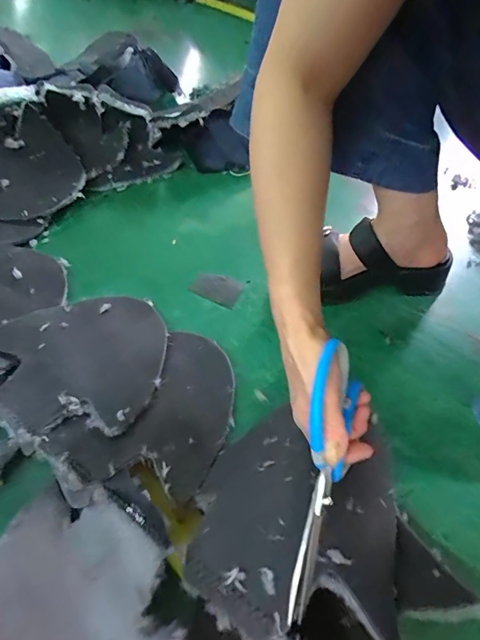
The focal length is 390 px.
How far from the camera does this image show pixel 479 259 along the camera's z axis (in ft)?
1.93

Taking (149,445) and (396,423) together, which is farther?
(396,423)

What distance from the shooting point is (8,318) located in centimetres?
51.1

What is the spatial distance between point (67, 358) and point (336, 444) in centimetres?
33.7

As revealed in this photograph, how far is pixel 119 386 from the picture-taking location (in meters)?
0.44

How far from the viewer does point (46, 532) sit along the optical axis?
367 millimetres

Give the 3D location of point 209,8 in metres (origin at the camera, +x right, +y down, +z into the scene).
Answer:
(-0.088, -0.912, 1.158)

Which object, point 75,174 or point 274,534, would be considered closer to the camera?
point 274,534

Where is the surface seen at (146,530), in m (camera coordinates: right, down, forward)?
(-0.079, 0.178, 0.336)

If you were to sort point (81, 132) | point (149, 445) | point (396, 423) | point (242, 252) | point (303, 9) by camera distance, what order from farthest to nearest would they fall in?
point (81, 132) → point (242, 252) → point (396, 423) → point (149, 445) → point (303, 9)

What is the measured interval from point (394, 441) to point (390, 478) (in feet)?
0.14

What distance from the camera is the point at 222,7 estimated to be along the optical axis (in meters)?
1.18

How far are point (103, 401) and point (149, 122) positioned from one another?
501 millimetres

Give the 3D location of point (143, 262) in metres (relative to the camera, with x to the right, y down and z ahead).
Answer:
(-0.145, -0.086, 0.592)

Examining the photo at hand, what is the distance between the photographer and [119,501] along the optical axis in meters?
0.35

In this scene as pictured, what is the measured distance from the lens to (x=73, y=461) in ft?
1.23

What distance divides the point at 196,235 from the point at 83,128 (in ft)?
0.96

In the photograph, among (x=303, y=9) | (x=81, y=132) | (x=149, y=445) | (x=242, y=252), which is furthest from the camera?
(x=81, y=132)

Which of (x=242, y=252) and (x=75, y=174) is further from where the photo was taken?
(x=75, y=174)

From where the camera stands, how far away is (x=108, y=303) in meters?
0.53

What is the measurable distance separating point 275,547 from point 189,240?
0.45 meters

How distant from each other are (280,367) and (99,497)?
24.3 centimetres

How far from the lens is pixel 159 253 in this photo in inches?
23.83
